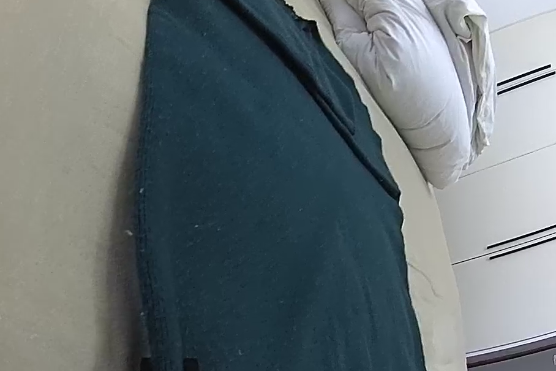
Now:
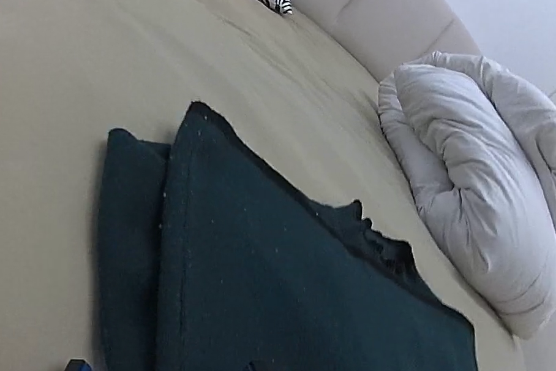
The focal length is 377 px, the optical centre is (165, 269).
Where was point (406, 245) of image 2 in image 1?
[314, 22]
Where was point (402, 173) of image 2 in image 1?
[328, 21]
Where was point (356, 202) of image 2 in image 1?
out of view
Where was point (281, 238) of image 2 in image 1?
out of view
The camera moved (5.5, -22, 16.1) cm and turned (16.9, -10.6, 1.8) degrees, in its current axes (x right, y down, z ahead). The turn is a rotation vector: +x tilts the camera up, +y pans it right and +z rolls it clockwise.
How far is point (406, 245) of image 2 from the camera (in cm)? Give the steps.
Match in image 1: (314, 22)
Lens distortion: too large to triangulate
Estimated depth ≈ 33.5 cm
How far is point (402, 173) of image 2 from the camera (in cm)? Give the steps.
Match in image 1: (328, 21)
Lens distortion: too large to triangulate
Estimated depth ≈ 65.1 cm
